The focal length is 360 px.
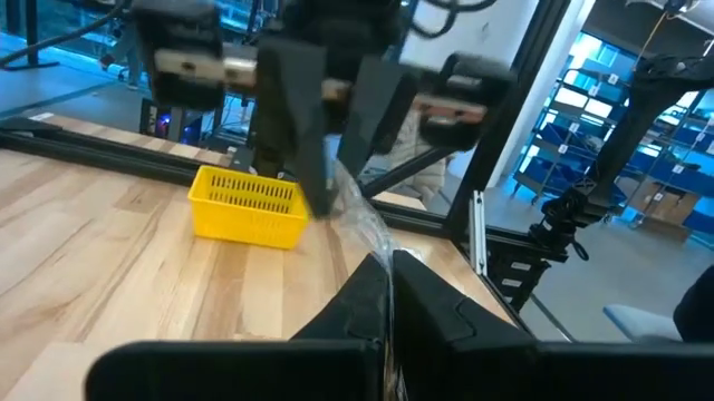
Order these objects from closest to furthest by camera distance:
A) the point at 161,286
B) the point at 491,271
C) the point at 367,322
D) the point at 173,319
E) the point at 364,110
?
the point at 367,322, the point at 364,110, the point at 173,319, the point at 161,286, the point at 491,271

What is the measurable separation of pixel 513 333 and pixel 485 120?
0.165 meters

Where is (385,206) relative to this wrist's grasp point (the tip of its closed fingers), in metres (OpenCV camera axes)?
(0.040, -0.014, 0.579)

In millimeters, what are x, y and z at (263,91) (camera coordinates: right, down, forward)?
(-45, -53, 169)

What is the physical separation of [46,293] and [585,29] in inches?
199.12

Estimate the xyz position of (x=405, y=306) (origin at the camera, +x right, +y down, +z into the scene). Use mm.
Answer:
(11, 24, 84)

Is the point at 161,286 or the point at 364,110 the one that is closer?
the point at 364,110

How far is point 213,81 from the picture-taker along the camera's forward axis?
185 millimetres

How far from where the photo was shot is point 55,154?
0.514 metres

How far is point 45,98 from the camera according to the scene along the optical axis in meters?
2.833

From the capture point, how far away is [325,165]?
0.145 meters

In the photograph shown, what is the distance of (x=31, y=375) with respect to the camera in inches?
9.67

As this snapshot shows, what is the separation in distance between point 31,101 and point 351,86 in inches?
140.66

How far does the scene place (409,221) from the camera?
2.190 feet

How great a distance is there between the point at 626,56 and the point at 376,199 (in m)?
4.613

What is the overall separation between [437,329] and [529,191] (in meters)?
4.809

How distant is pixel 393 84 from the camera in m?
0.165

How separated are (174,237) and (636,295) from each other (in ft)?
11.973

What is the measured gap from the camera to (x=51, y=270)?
333 millimetres

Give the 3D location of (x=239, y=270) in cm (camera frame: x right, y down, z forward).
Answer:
(-13.9, 7.7, 41.8)

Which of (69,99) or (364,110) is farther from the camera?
(69,99)

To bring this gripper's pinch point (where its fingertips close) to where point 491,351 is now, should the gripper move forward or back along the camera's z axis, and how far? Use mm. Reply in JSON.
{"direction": "back", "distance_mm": 63}

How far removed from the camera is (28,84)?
9.856ft

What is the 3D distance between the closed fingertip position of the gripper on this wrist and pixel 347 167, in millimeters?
53

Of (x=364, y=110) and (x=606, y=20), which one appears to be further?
(x=606, y=20)

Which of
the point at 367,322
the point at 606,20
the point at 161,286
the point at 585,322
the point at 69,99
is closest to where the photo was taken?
the point at 367,322

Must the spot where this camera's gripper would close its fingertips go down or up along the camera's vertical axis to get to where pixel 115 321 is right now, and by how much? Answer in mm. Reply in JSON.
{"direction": "down", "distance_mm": 81}
